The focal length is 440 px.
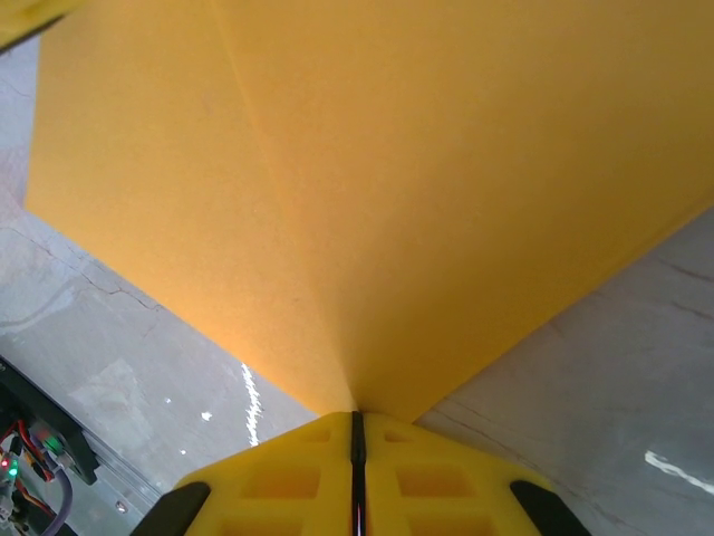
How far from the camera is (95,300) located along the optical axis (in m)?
0.146

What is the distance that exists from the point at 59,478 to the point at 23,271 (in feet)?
0.888

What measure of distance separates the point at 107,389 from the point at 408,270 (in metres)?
0.181

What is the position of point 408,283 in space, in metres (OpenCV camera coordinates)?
(0.009, 0.002, 0.067)

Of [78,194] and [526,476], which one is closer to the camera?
[526,476]

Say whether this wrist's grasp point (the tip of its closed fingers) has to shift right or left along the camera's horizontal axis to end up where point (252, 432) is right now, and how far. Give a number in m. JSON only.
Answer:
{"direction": "left", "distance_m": 0.031}

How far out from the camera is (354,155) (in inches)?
2.41

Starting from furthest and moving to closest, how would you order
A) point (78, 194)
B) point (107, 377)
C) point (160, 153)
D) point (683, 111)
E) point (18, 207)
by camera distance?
point (107, 377) > point (18, 207) > point (78, 194) > point (160, 153) > point (683, 111)

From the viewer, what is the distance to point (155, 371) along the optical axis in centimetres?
14.8

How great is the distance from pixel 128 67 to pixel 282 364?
0.066 metres

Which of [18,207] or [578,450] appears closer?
[578,450]

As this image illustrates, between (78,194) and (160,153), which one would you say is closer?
(160,153)

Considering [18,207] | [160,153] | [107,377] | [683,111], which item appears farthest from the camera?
[107,377]

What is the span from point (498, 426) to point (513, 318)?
0.023 m

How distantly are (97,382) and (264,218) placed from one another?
0.167 m

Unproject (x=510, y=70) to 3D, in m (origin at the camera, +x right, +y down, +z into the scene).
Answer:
(0.017, -0.021, 0.045)

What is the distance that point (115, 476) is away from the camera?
283 millimetres

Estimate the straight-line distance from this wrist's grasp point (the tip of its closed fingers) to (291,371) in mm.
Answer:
20

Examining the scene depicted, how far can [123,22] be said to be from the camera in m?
0.072

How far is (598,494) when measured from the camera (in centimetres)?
6.8

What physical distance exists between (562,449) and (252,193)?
0.214ft

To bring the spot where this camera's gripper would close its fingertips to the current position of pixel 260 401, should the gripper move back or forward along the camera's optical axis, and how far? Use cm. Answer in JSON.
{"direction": "forward", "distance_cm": 2.3}

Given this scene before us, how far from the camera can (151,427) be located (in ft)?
0.608

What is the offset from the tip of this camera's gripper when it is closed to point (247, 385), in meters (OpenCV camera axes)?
(-0.029, -0.004, 0.023)

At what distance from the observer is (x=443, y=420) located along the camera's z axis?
0.079 m

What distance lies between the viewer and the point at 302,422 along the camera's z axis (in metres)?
0.109

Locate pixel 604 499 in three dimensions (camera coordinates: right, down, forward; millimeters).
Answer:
(40, 36, 68)
